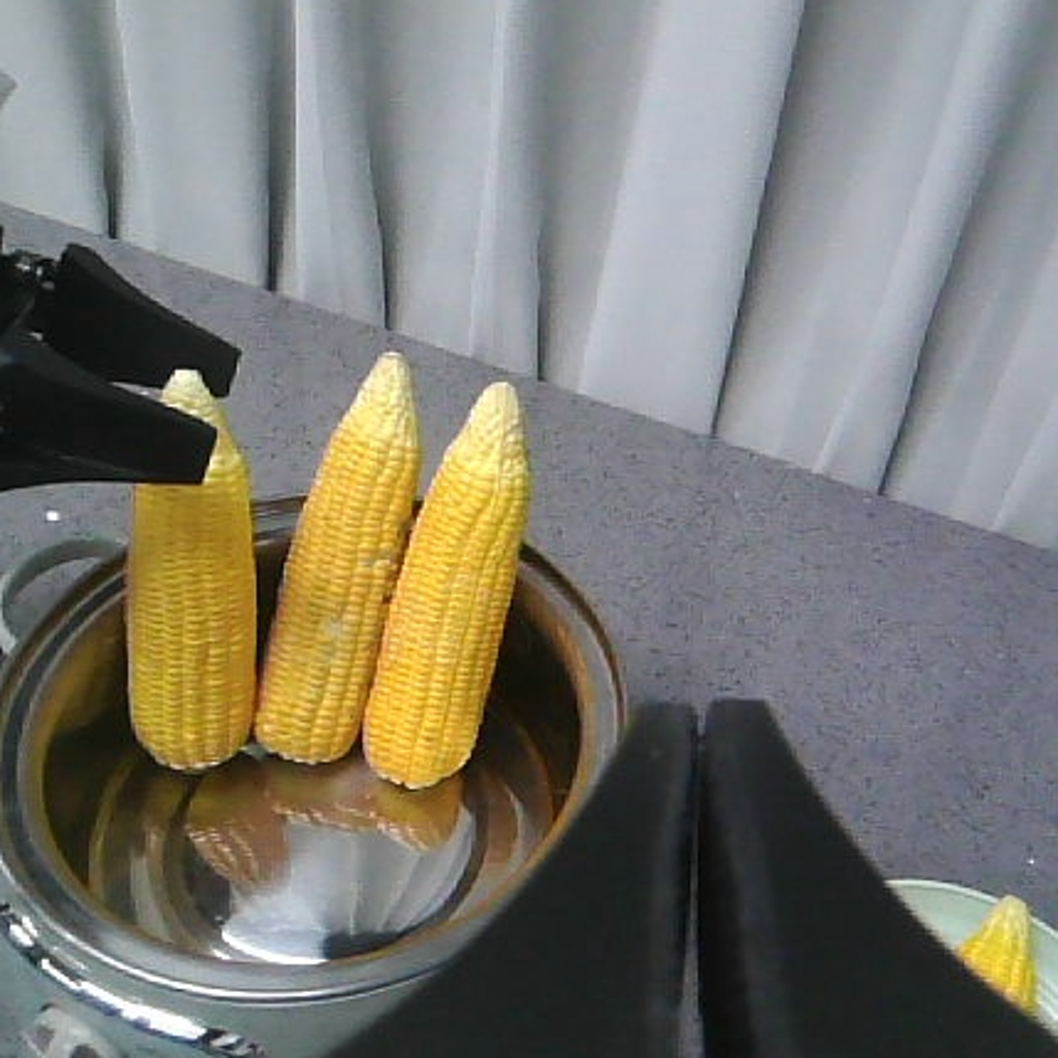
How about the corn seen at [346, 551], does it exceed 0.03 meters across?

Yep

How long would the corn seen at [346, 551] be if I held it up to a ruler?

0.177 meters

